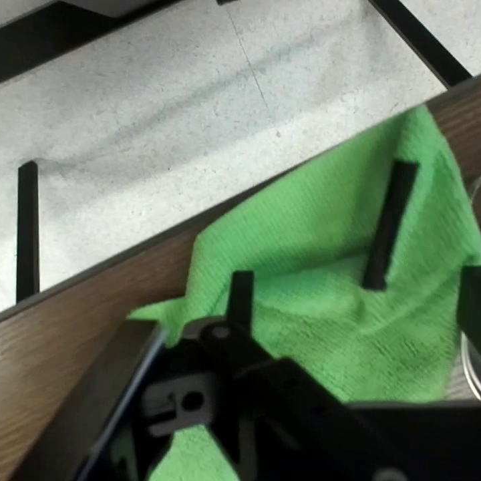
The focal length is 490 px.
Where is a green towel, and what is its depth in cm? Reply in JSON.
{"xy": [370, 339], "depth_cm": 19.5}
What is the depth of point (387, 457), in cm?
7.4
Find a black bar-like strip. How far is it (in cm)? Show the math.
Pixel: (403, 176)
Edges: (372, 290), (406, 162)
Apparent span = sqrt((406 - 372)^2 + (290 - 162)^2) = 132 px
True span: about 4.9 cm
Depth = focal length * true span / apparent span = 490 * 4.9 / 132 = 18.2 cm
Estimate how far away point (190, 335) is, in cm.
12.2
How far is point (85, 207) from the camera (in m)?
0.913
